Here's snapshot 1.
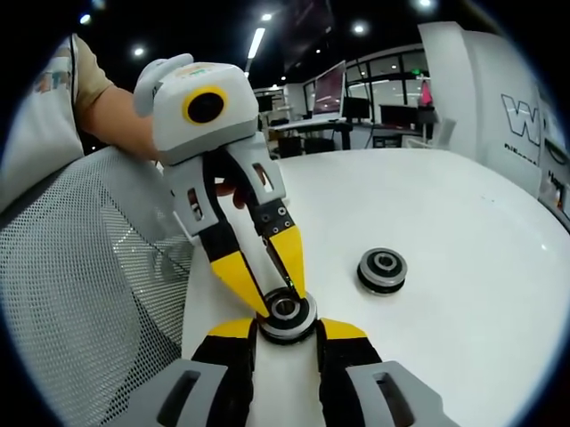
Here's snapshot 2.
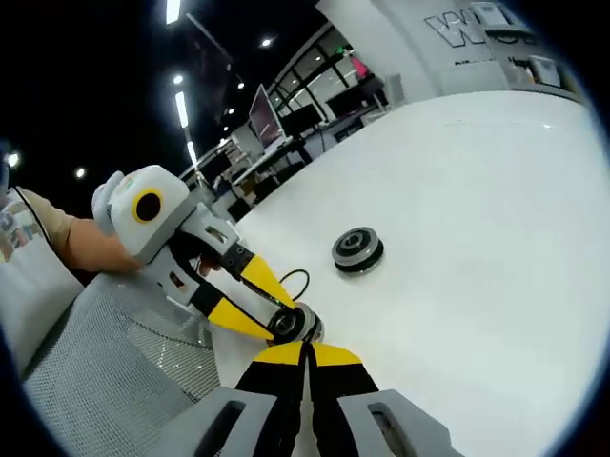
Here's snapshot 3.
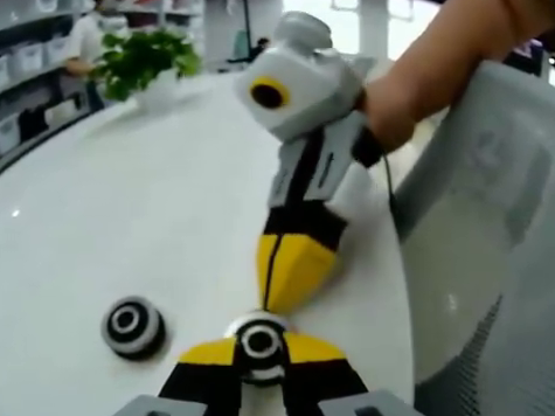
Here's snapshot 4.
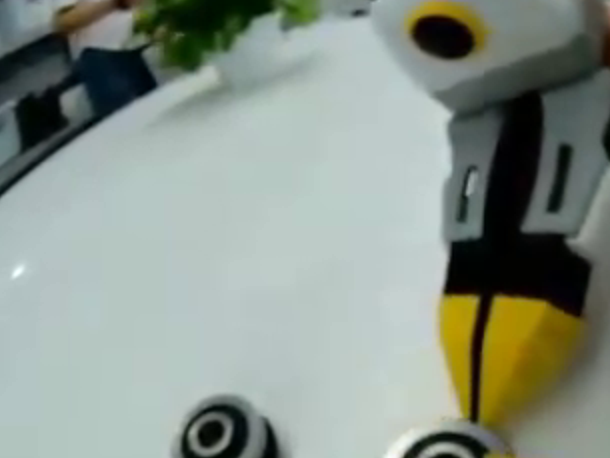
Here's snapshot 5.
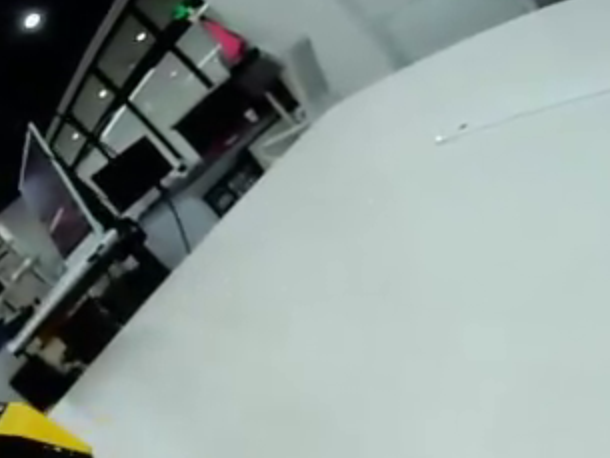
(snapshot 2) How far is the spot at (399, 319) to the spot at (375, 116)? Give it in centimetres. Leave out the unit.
179.2

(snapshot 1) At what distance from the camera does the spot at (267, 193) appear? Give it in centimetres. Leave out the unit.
12.5

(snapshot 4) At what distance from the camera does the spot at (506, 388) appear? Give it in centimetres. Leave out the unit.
11.5

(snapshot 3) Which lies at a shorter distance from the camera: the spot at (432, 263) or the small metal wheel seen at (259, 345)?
small metal wheel seen at (259, 345)

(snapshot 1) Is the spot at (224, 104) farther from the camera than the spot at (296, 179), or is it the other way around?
spot at (296, 179)

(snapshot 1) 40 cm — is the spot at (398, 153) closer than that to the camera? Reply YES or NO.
NO

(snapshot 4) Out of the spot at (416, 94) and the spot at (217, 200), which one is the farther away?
spot at (416, 94)

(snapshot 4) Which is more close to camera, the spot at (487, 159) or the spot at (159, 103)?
spot at (487, 159)

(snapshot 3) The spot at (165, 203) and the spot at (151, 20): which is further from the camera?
spot at (151, 20)

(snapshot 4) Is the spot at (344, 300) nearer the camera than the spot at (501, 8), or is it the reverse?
spot at (501, 8)

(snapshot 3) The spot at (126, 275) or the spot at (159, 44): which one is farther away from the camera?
spot at (159, 44)

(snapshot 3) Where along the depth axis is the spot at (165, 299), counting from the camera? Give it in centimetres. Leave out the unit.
15.8

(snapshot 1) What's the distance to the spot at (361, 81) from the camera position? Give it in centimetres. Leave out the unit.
263.9

